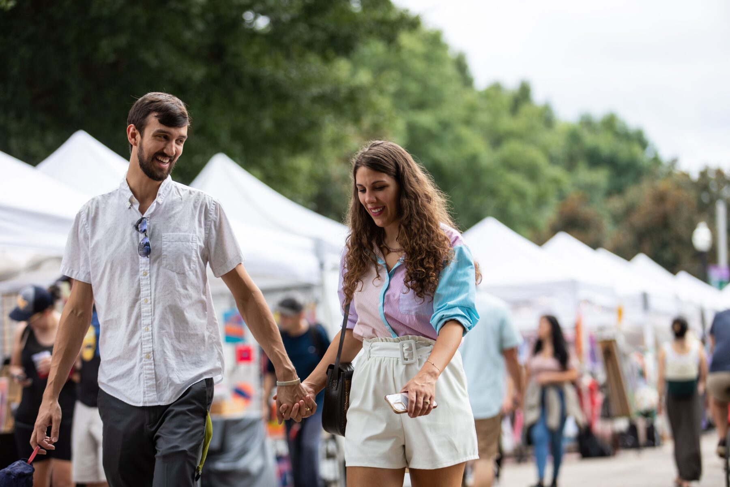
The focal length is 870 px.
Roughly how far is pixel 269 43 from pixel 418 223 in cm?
1389

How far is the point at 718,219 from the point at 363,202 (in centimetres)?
3959

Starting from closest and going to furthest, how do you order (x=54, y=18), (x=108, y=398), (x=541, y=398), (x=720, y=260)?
(x=108, y=398)
(x=541, y=398)
(x=54, y=18)
(x=720, y=260)

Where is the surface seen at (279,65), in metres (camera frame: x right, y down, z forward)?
(-1.72, -3.59, 17.55)

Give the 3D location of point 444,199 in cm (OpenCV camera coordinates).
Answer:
(34, -19, 376)

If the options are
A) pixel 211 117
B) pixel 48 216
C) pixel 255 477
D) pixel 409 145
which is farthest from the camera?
pixel 409 145

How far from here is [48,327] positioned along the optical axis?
6203mm

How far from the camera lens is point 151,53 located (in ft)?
45.9

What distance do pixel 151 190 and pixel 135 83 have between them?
37.4 ft

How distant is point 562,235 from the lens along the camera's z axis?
19.6m

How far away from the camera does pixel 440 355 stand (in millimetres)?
3109

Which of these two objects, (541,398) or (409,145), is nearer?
(541,398)

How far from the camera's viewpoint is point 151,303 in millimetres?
3223

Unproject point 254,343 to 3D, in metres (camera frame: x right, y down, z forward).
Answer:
(-1.41, 1.27, 11.08)

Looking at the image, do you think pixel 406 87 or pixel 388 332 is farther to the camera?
pixel 406 87

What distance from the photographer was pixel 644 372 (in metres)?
17.6

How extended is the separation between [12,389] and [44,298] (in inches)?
31.4

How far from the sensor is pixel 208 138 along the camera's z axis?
15234 mm

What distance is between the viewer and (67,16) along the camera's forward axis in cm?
1258

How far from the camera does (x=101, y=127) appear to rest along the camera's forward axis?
13.8m

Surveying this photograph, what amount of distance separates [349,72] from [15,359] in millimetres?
31737

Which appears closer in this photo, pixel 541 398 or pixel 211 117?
pixel 541 398

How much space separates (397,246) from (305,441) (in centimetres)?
505
